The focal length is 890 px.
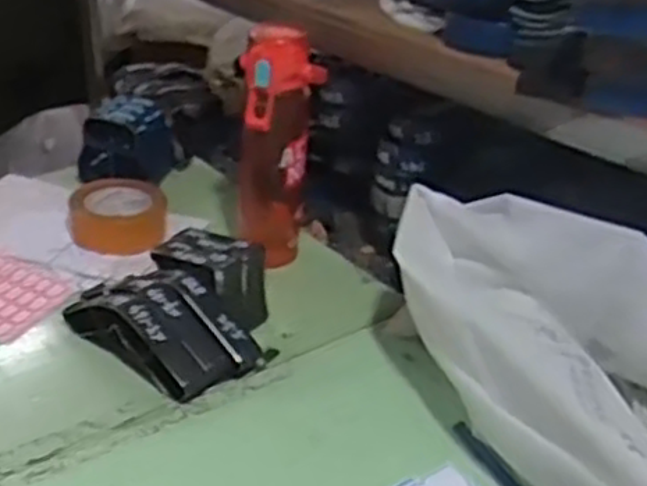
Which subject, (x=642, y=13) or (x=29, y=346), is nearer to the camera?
(x=642, y=13)

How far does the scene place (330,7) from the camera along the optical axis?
102.4cm

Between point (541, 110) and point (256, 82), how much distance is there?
27.8 centimetres

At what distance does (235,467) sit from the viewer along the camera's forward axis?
0.757 metres

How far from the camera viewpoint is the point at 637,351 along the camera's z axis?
2.635ft

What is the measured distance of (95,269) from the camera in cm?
101.4

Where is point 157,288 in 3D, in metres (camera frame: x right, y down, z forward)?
(-0.169, 0.046, 0.876)

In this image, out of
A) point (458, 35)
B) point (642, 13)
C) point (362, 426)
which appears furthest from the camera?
point (458, 35)

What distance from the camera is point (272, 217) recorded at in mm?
1046

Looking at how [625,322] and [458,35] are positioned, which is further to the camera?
[458,35]

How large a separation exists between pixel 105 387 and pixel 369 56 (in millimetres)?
451

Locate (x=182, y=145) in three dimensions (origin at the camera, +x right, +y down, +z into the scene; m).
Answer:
(-0.200, -0.133, 1.228)

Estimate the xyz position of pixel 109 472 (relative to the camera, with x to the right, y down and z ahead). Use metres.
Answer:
(-0.184, 0.197, 0.728)

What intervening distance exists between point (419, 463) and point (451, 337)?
0.370ft

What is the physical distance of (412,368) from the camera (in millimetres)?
897

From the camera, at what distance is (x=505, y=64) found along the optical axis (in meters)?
0.860

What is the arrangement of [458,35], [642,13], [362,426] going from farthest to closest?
[458,35]
[362,426]
[642,13]

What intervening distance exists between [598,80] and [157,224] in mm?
522

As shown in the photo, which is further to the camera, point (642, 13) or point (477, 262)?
point (477, 262)

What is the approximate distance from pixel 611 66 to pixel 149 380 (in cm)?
47.9

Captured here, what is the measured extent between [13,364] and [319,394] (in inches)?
12.33

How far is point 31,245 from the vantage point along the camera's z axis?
1033 millimetres

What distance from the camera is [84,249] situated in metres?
1.046
